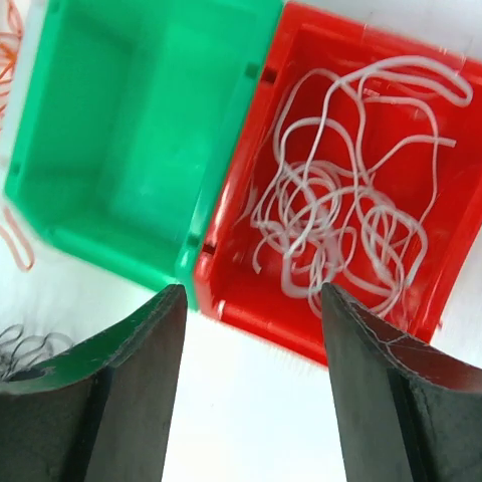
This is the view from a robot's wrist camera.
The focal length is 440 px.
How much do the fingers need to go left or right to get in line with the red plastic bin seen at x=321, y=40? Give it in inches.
Right: 1.3 in
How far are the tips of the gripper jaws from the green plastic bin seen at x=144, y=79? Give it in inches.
Roughly 8.2 in
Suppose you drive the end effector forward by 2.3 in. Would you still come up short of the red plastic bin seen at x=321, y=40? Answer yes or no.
Yes
